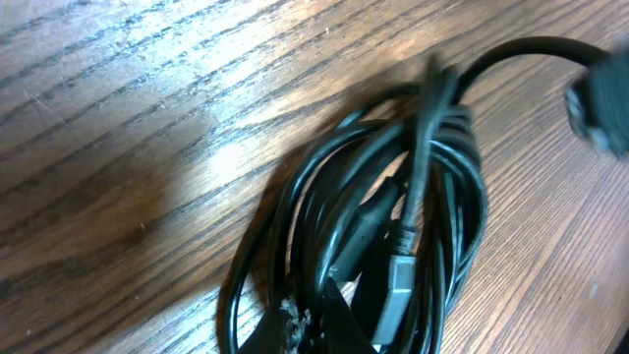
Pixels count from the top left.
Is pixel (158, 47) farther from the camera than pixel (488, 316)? nope
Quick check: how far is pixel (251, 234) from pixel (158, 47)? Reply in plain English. Straight-line distance, pixel (251, 234) to pixel (158, 47): 6.0 cm.
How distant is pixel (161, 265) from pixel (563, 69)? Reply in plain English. Between pixel (563, 69) and pixel (161, 265), the distance is 23.7 cm.
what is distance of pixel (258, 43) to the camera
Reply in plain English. The camera depth at pixel (258, 43) is 9.7 cm.
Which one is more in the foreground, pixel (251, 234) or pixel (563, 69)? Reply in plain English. Depth-wise, of pixel (251, 234) and pixel (563, 69), the nearer is pixel (251, 234).
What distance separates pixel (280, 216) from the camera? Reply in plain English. Pixel (280, 216) sits 10.4 cm from the camera.
